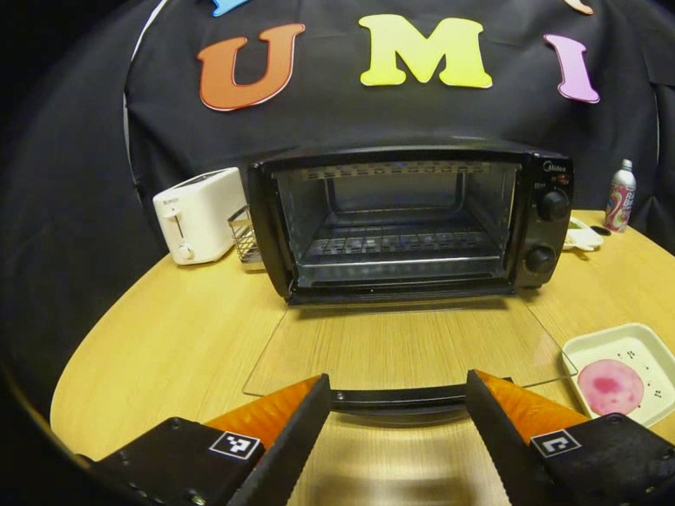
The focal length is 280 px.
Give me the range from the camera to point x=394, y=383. 8.5 in
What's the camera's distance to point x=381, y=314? 11.9 in
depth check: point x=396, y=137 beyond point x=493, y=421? Yep
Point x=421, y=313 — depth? 11.5 in
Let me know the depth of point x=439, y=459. 5.5 in
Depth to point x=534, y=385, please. 6.8 in
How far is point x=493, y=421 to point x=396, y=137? 24.4 in
